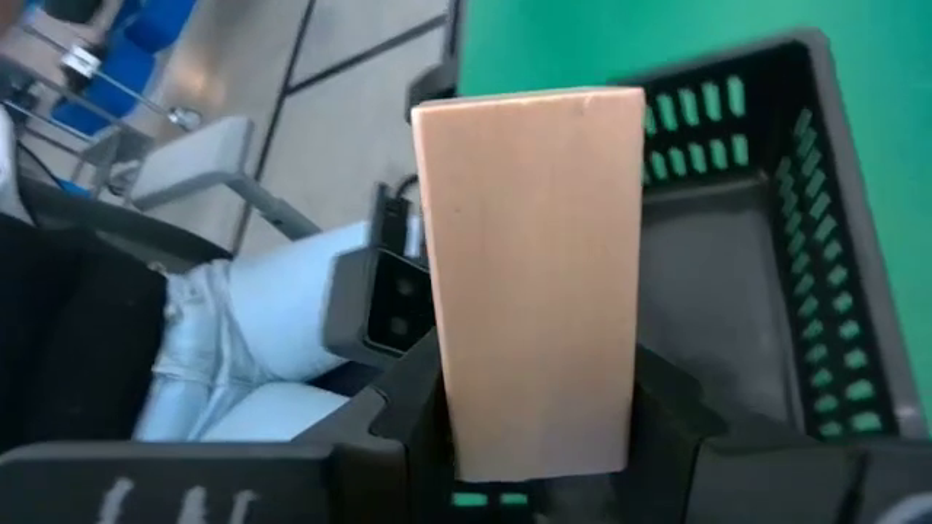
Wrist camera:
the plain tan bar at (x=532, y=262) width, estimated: 1.2 inches
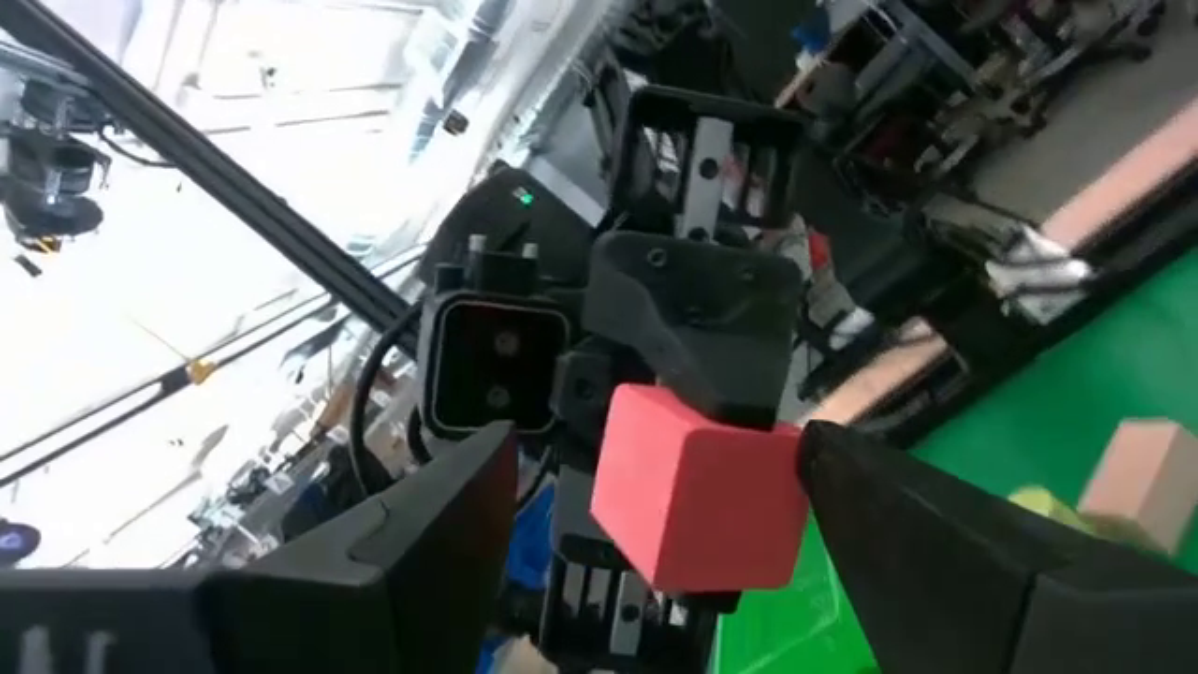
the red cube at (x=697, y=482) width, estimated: 1.6 inches
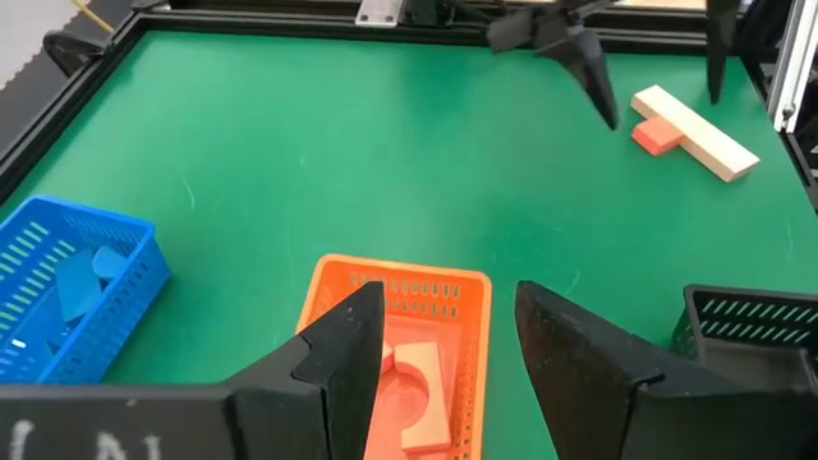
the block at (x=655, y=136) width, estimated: 1.4 inches
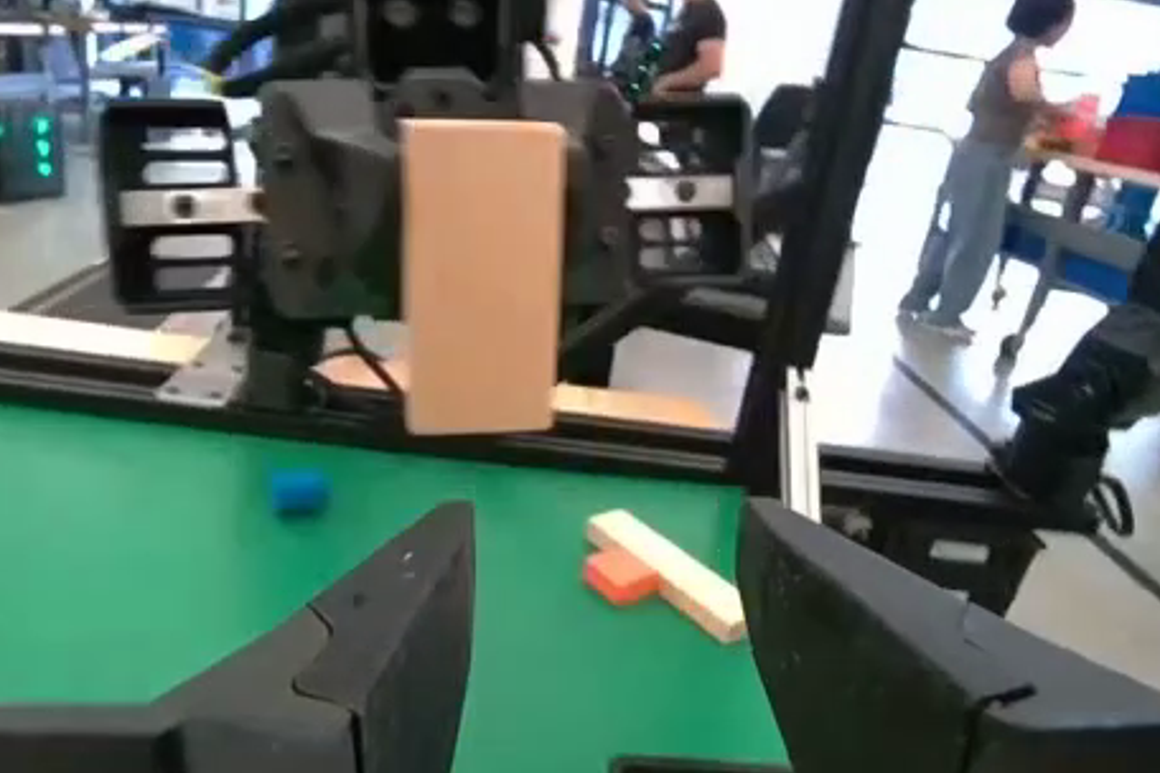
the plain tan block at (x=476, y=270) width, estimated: 1.3 inches
